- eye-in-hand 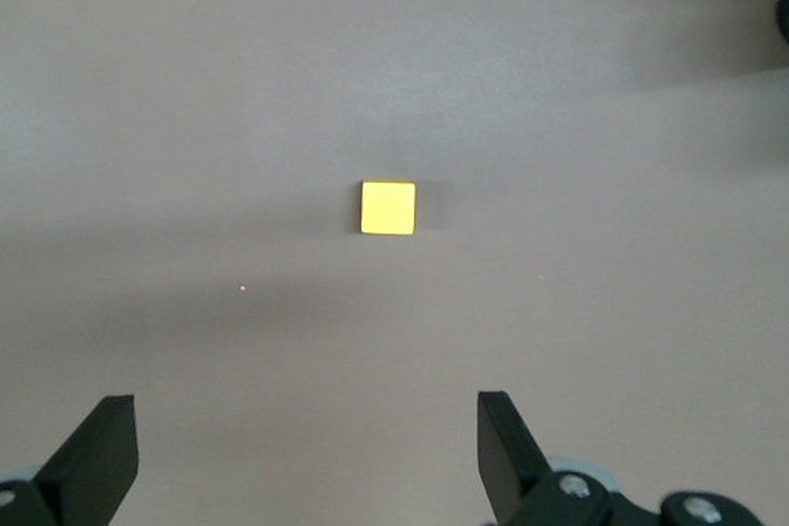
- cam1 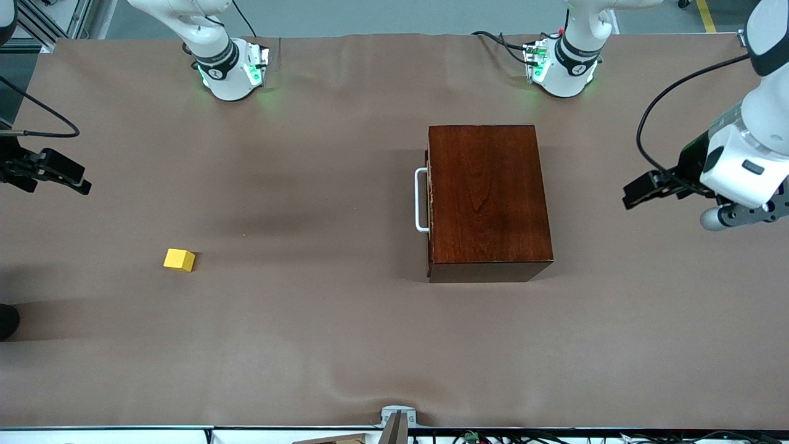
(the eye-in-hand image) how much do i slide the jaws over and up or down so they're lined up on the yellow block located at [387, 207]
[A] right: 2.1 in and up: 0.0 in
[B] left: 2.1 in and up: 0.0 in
[A] right: 2.1 in and up: 0.0 in

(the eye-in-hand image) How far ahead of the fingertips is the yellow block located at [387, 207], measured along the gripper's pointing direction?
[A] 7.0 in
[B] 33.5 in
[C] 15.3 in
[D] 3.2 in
[C] 15.3 in

